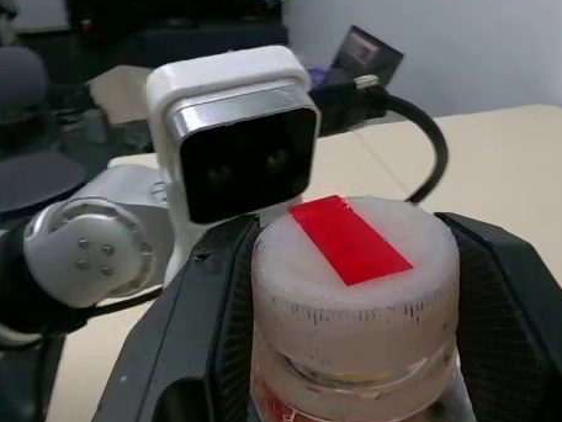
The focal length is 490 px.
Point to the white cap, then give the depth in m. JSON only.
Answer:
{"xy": [355, 256], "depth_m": 0.084}

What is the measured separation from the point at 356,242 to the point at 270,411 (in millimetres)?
40

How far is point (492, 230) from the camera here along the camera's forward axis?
85 mm

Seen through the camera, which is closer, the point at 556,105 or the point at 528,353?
the point at 528,353

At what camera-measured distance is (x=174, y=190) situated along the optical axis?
14.7 cm

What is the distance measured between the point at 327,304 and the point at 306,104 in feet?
0.238

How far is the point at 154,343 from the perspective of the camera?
67mm

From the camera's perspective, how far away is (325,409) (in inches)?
3.51

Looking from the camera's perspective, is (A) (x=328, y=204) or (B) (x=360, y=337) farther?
(A) (x=328, y=204)

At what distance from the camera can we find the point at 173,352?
0.212 ft

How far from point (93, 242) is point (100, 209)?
16 millimetres

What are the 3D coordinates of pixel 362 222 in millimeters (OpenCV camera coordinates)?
(16, 2, 93)

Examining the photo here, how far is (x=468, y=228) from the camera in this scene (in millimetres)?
86

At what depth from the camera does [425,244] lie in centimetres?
8.5

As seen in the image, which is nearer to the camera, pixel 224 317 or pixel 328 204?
pixel 224 317

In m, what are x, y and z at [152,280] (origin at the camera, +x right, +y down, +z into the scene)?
(-0.063, 0.034, 0.243)

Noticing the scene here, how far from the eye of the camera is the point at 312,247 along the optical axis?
8.8cm

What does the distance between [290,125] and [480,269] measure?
7.3cm
